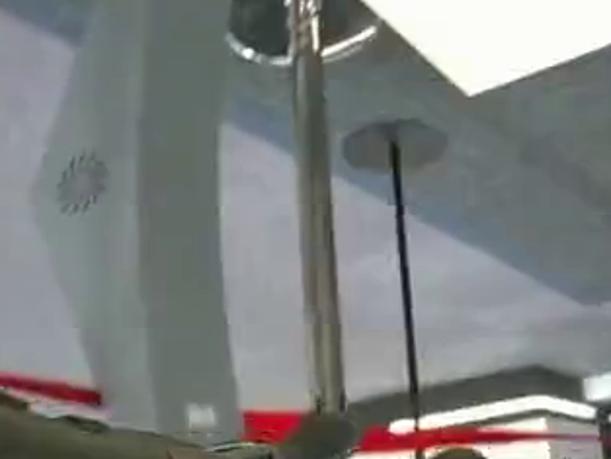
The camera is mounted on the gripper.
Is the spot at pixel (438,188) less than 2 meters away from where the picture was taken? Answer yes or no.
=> no
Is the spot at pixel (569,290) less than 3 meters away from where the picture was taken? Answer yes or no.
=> no
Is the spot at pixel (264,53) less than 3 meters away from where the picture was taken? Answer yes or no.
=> yes
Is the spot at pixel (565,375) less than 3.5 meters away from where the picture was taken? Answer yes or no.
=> no
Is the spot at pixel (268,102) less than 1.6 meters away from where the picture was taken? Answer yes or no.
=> no
